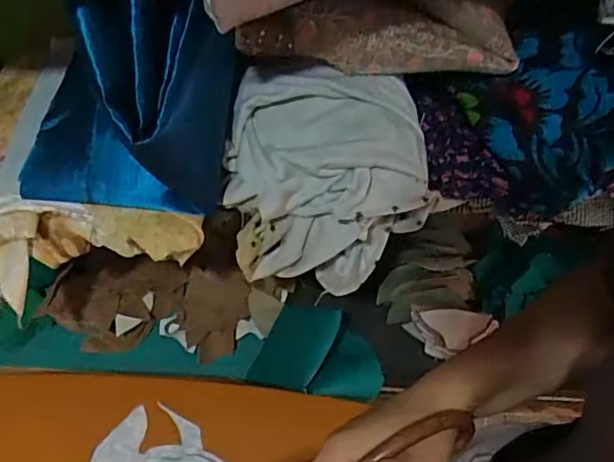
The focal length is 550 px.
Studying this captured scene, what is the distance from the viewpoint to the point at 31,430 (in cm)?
53.9

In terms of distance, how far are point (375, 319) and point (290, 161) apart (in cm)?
31.7

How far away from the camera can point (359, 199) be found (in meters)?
0.467

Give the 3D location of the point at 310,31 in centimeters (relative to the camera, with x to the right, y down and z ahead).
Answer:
(0.3, -17.0, 47.9)

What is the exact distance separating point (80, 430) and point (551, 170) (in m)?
0.512

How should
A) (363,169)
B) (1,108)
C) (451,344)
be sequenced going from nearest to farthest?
(363,169), (1,108), (451,344)

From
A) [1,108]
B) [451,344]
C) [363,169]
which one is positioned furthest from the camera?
[451,344]

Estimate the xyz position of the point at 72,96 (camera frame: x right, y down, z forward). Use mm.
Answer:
(-218, -125, 514)

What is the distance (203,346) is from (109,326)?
12.6 centimetres

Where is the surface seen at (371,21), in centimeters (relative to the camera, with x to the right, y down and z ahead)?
(5.5, -18.0, 48.3)

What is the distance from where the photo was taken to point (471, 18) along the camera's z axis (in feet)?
1.576

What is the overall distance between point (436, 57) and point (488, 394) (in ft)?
0.988

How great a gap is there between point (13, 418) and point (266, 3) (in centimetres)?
45.8

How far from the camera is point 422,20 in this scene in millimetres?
485

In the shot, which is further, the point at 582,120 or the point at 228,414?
the point at 228,414

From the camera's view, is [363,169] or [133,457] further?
[133,457]

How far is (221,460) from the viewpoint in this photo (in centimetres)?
53.4

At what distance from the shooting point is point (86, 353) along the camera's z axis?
0.705 meters

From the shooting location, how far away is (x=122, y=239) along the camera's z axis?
516 millimetres

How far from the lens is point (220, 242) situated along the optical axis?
2.534 ft

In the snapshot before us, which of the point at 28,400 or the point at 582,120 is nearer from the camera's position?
the point at 582,120

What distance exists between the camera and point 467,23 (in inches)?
18.99

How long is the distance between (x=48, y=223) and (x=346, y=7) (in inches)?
13.59
